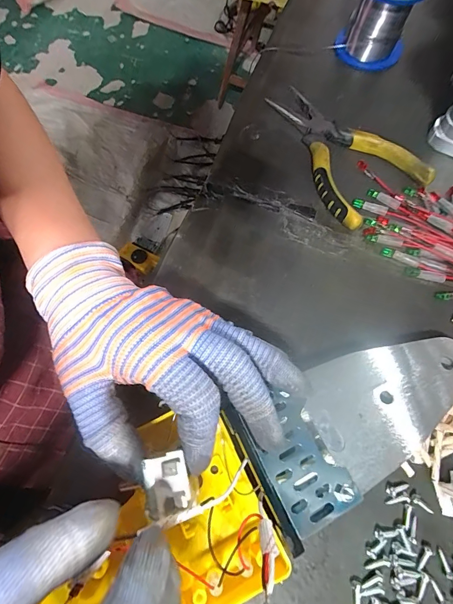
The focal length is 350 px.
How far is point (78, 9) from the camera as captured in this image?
1586 millimetres

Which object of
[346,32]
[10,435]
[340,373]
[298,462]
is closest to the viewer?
[298,462]

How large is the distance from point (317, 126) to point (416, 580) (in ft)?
1.069

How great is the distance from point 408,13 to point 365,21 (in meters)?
0.036

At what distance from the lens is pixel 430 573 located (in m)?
0.213

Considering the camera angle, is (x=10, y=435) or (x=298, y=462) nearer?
(x=298, y=462)

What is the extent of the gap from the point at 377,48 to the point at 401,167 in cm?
13.5

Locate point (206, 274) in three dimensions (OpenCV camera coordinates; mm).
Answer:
(-16, -21, 268)

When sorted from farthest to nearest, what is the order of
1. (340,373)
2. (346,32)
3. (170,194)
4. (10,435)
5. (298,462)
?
(170,194) > (346,32) > (10,435) > (340,373) > (298,462)

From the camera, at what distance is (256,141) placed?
31.2 cm

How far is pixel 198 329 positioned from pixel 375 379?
120 millimetres

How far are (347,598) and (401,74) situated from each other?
1.417 feet

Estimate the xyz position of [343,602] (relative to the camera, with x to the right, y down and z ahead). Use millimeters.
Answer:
(65, 167, 209)

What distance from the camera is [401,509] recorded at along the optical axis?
0.730 ft

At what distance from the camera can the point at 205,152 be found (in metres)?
1.247

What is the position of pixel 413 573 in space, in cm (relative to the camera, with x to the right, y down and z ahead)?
(10.5, 15.2, 21.2)

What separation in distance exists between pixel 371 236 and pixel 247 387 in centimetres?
16.8

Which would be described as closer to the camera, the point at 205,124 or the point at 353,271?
the point at 353,271

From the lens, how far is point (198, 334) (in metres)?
0.193

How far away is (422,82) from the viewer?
349 millimetres

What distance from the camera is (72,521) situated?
0.467ft

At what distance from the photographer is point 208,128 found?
128.4 centimetres

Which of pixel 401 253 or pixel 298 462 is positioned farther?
pixel 401 253
